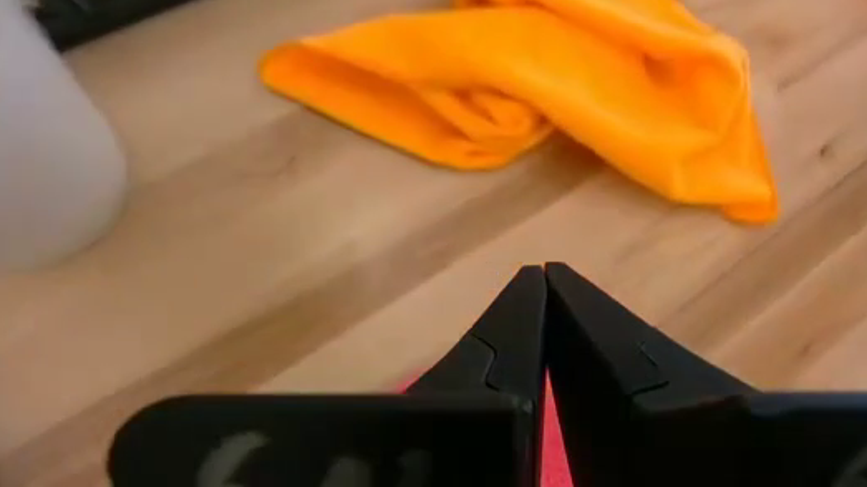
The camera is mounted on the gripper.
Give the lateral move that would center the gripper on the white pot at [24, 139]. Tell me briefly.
Approximately 183 mm left.
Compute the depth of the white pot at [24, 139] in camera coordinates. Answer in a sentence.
That's 196 mm.
